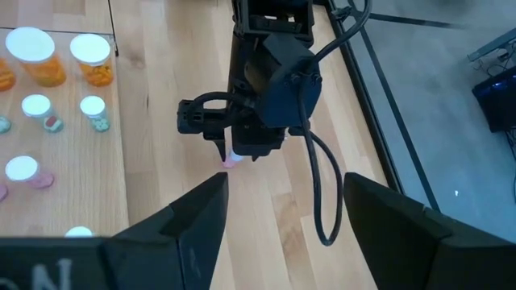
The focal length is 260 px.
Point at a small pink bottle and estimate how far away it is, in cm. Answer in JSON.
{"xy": [24, 171], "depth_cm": 27.3}
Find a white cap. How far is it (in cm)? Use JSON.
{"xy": [29, 43], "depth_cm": 31.2}
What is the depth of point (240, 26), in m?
0.251
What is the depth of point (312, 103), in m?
0.256
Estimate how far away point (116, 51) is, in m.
0.466
